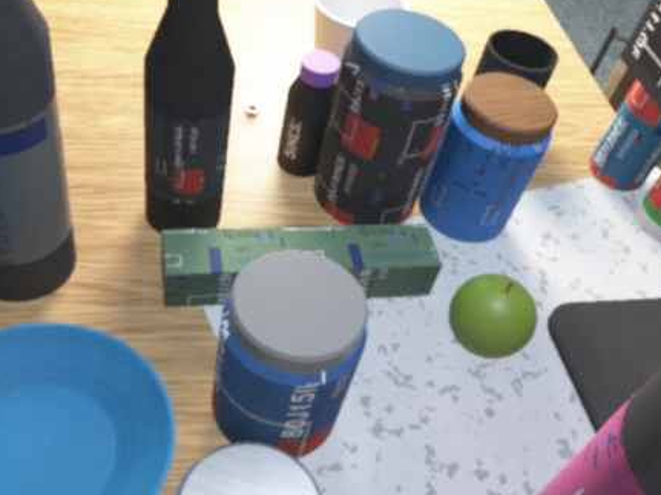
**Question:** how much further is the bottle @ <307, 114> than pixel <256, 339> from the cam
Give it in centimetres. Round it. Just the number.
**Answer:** 21

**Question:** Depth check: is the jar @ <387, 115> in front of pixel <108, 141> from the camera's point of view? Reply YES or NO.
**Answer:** YES

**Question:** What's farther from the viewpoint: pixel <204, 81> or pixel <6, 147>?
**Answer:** pixel <204, 81>

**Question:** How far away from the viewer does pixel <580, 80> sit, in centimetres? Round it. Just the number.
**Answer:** 81

